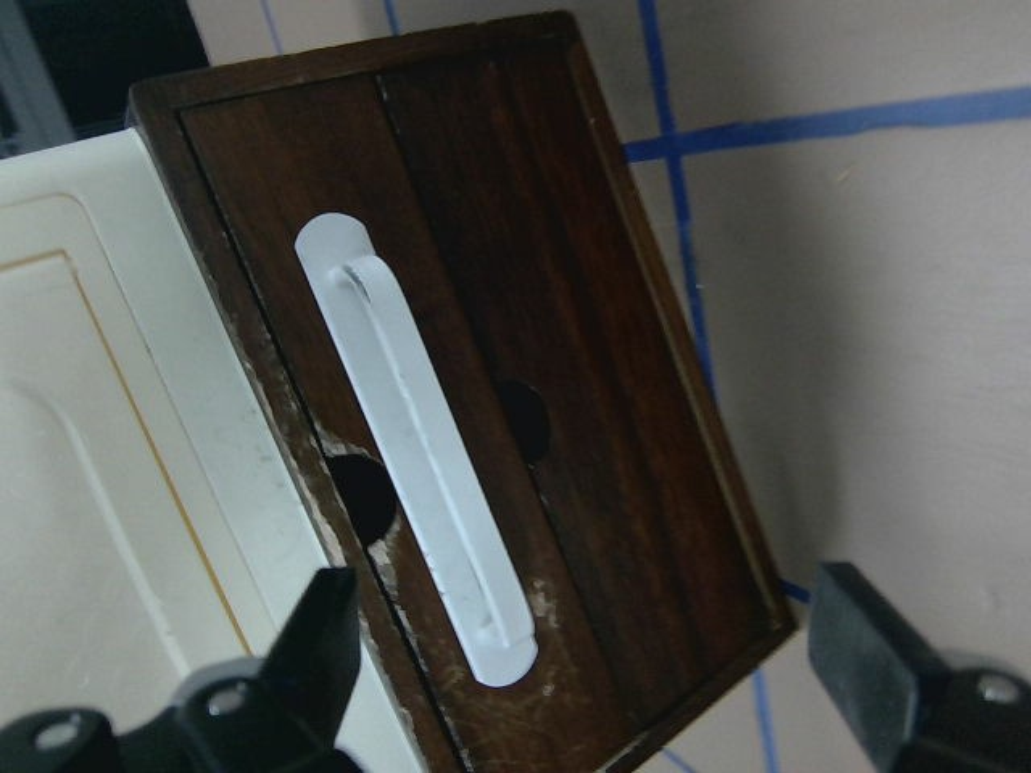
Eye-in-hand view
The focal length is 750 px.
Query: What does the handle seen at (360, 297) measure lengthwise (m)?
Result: Roughly 0.207 m at its longest.
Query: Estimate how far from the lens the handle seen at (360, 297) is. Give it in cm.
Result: About 28.7 cm.
